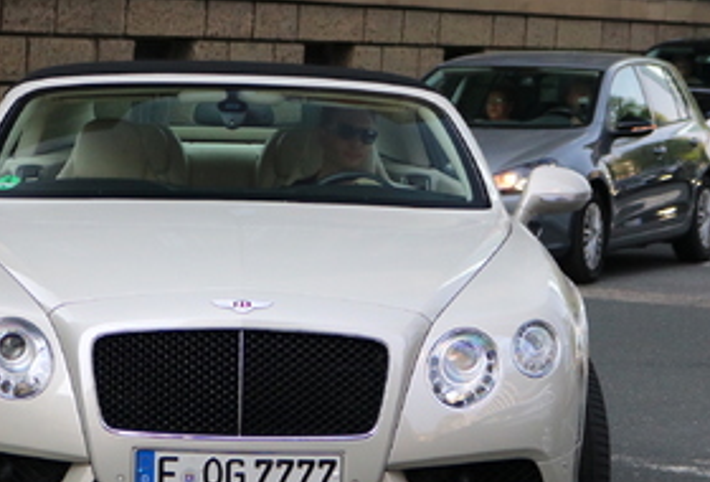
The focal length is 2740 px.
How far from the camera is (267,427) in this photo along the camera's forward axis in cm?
620

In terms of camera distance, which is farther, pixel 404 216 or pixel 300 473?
pixel 404 216

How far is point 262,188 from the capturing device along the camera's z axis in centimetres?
761

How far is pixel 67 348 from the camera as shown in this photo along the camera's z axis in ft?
20.5

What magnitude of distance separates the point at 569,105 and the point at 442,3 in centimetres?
1543

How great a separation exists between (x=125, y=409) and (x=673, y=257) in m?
13.4

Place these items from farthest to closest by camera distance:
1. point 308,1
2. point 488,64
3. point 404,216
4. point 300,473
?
point 308,1 > point 488,64 > point 404,216 > point 300,473

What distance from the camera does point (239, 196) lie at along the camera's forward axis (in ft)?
24.7

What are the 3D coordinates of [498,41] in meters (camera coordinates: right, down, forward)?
(1.80, -2.50, 34.52)

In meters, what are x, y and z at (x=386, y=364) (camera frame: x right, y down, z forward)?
(0.07, 0.28, 6.27)

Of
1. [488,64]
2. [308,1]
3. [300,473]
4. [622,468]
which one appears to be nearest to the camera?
[300,473]

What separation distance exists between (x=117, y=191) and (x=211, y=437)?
1.53 meters

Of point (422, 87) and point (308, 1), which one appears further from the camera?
point (308, 1)

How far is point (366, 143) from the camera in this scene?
7.84 m

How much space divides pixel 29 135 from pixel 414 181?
112 cm

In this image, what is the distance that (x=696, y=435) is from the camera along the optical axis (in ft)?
32.6

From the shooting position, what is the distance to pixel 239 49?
29.5 m

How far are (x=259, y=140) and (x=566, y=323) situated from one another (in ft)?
4.60

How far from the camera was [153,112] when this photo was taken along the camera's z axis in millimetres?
7893

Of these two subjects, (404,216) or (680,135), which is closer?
(404,216)

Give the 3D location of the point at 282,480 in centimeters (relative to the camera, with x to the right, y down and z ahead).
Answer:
(-16, 54, 619)

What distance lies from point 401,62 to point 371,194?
2486 centimetres

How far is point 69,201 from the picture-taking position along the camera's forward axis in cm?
744
